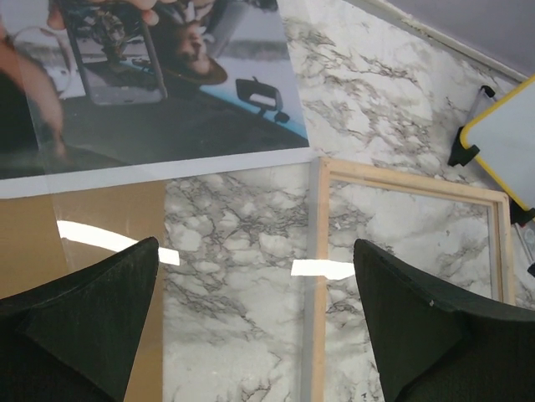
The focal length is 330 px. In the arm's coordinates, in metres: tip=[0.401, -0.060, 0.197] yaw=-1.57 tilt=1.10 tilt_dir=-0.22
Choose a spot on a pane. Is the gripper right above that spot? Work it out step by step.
Pane: at (437, 234)
Going straight down, the gripper lands at: (186, 256)
Error right in the picture ≈ 0.338 m
Error up in the picture ≈ 0.033 m
Picture right, in the arm's axes = (cos(yaw), sin(yaw)) = (cos(-1.57), sin(-1.57)) = (0.001, -1.000)
Picture up, in the arm's axes = (-sin(yaw), cos(yaw)) = (1.000, 0.001)
Move = error right × picture right + error up × picture up = 0.338 × (0.001, -1.000) + 0.033 × (1.000, 0.001) = (0.033, -0.338) m
New position = tip + move = (0.401, -0.060) + (0.033, -0.338) = (0.434, -0.398) m
Distance to move = √(0.033² + (-0.338)²) = 0.340 m
Lined up (within 0.02 m)? 0.340 ≥ 0.02, so no
